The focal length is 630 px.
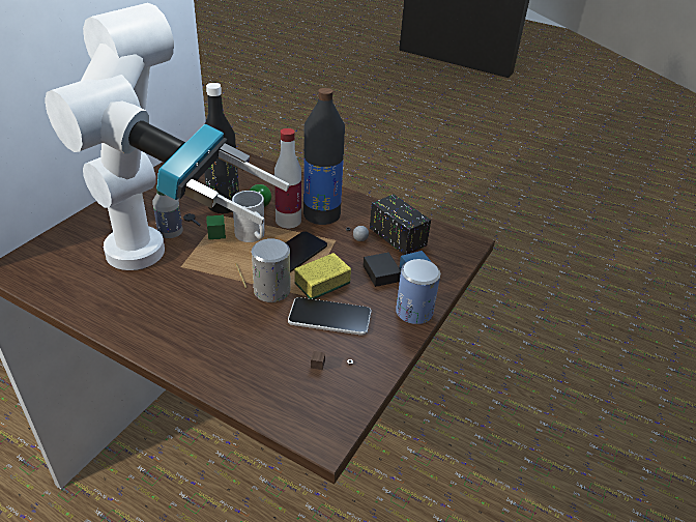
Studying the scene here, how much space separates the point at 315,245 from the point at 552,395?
1.158 metres

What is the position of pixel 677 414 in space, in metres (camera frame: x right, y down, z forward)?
(1.085, 0.506, 2.089)

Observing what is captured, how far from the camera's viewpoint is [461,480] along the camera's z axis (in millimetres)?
1860

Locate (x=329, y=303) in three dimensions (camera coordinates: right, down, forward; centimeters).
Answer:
(-3.6, 8.5, 125.4)

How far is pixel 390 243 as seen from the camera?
1.425 meters

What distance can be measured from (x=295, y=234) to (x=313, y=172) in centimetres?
14.9

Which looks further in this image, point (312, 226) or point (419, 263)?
point (312, 226)

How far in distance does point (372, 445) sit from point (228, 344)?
920 millimetres

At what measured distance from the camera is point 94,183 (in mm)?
1209

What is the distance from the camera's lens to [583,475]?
6.207ft

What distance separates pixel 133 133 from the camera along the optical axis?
0.918m

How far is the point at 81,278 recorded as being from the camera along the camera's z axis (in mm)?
1289

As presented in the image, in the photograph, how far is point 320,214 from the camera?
1.457 meters

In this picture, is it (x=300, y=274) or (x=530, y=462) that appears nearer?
(x=300, y=274)

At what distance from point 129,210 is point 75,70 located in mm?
338

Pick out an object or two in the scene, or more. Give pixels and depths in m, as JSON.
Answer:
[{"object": "sponge", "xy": [322, 276], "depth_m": 1.269}, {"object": "can", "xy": [417, 291], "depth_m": 1.175}, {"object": "box", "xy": [381, 269], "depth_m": 1.316}, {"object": "cube", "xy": [215, 227], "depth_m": 1.391}]

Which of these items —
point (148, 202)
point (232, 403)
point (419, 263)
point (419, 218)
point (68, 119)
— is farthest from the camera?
point (148, 202)

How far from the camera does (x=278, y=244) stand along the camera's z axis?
4.027 ft
